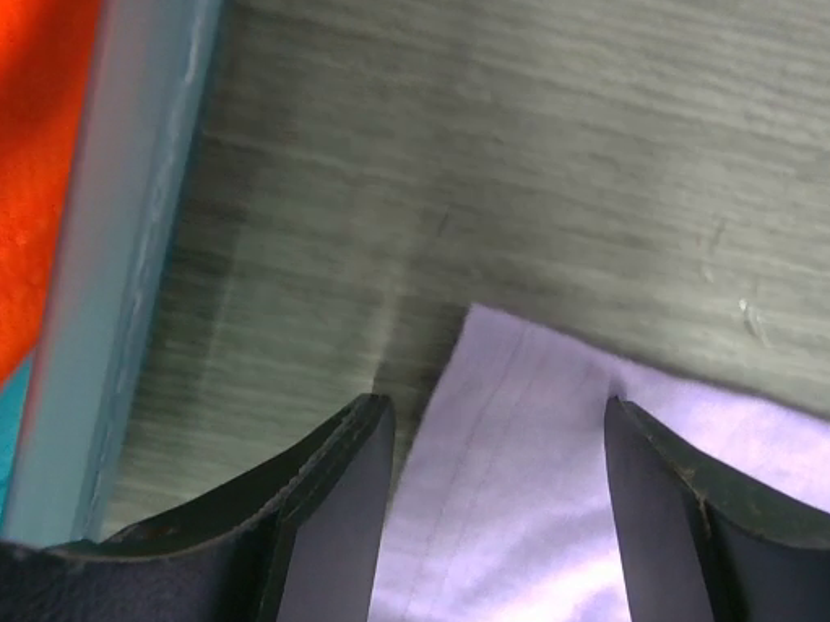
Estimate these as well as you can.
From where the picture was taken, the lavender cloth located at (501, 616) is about seventeen centimetres away.
